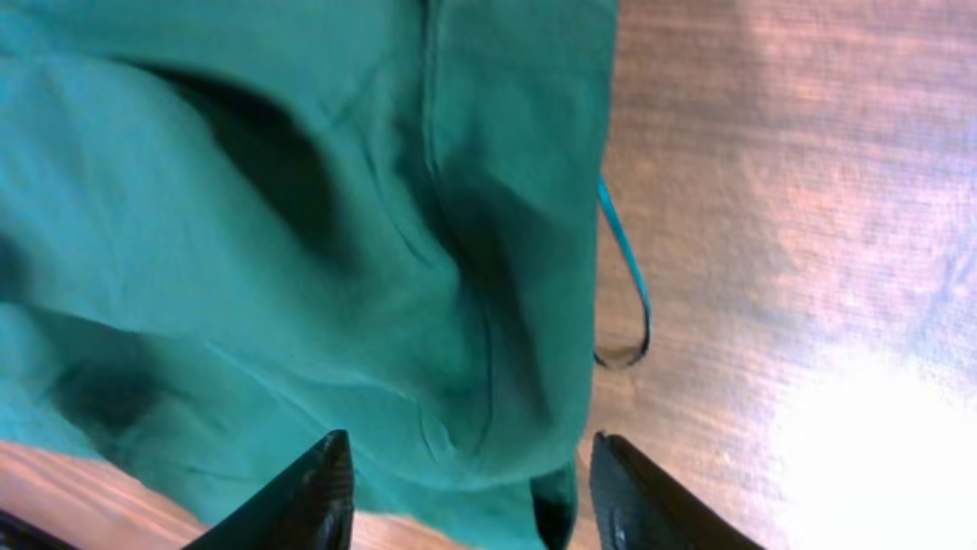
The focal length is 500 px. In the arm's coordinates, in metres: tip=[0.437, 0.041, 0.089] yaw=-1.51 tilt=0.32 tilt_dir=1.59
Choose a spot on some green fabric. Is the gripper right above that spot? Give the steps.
Green fabric: pixel (299, 167)
Spot straight below the gripper: (560, 290)
Error right in the image ≈ -0.103 m
Error up in the image ≈ 0.032 m
Image right, in the arm's axes = (cos(yaw), sin(yaw)) = (cos(-1.51), sin(-1.51)) = (0.061, -0.998)
Image up, in the arm's axes = (-sin(yaw), cos(yaw)) = (0.998, 0.061)
Move = error right × image right + error up × image up = -0.103 × (0.061, -0.998) + 0.032 × (0.998, 0.061) = (0.026, 0.105) m
New position = tip + move = (0.437, 0.041) + (0.026, 0.105) = (0.463, 0.146) m
Distance to move = √(0.026² + 0.105²) = 0.108 m
Lined up (within 0.02 m)? 0.108 ≥ 0.02, so no
